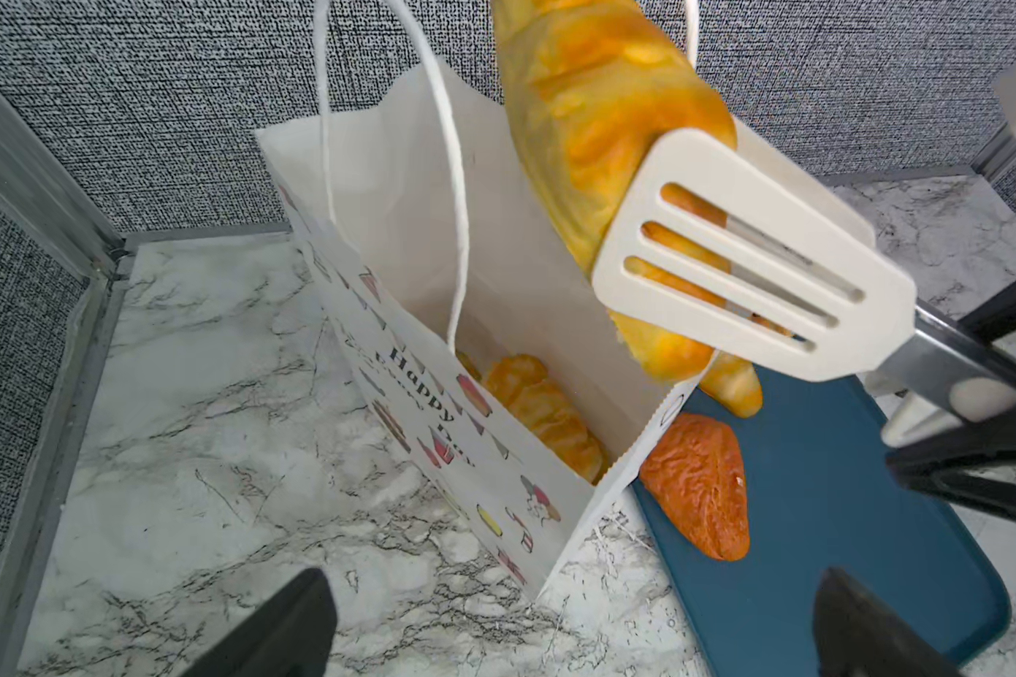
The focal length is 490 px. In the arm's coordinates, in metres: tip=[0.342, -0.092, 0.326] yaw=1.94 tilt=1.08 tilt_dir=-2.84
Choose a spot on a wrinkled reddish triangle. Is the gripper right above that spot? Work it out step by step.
Wrinkled reddish triangle: pixel (699, 497)
Spot straight below the gripper: (509, 662)
Gap right in the image: about 0.141 m
Gap up in the image: about 0.100 m
Image right, in the arm's axes = (cos(yaw), sin(yaw)) = (cos(1.94), sin(1.94)) = (-0.361, 0.933)
Image up, in the arm's axes = (-sin(yaw), cos(yaw)) = (-0.933, -0.361)
Move = gap right * image right + gap up * image up = 0.141 * (-0.361, 0.933) + 0.100 * (-0.933, -0.361) = (-0.144, 0.095) m
Target = tip + move = (0.342, -0.092) + (-0.144, 0.095) = (0.198, 0.003) m
Length of the move = sqrt((-0.144)^2 + 0.095^2) = 0.173 m
Lined up (within 0.02 m)? 0.173 >= 0.02, so no
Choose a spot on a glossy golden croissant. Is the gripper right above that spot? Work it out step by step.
Glossy golden croissant: pixel (589, 79)
Spot straight below the gripper: (509, 662)
Gap right in the image: about 0.003 m
Gap up in the image: about 0.113 m
Image right, in the arm's axes = (cos(yaw), sin(yaw)) = (cos(1.94), sin(1.94)) = (-0.361, 0.933)
Image up, in the arm's axes = (-sin(yaw), cos(yaw)) = (-0.933, -0.361)
Move = gap right * image right + gap up * image up = 0.003 * (-0.361, 0.933) + 0.113 * (-0.933, -0.361) = (-0.107, -0.038) m
Target = tip + move = (0.342, -0.092) + (-0.107, -0.038) = (0.235, -0.130) m
Length of the move = sqrt((-0.107)^2 + (-0.038)^2) = 0.114 m
Lined up (within 0.02 m)? 0.114 >= 0.02, so no
